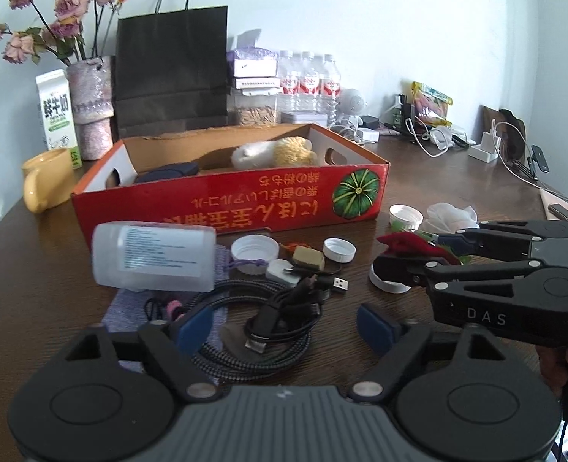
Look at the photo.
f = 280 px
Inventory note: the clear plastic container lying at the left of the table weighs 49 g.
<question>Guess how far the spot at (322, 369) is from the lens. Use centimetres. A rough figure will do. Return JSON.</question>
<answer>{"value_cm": 16}</answer>
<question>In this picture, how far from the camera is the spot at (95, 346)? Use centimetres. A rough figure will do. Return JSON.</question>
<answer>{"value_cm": 8}</answer>
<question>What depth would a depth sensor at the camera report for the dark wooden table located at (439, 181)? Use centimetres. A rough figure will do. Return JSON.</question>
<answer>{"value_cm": 47}</answer>
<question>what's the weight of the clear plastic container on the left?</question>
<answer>The clear plastic container weighs 49 g.</answer>
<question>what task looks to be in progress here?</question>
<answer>unclear, maybe sorting tabletop clutter</answer>
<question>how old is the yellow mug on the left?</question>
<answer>can't tell from the photo</answer>
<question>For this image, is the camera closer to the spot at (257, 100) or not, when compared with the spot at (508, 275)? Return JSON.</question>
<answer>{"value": false}</answer>
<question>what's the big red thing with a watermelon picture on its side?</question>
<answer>an open cardboard box</answer>
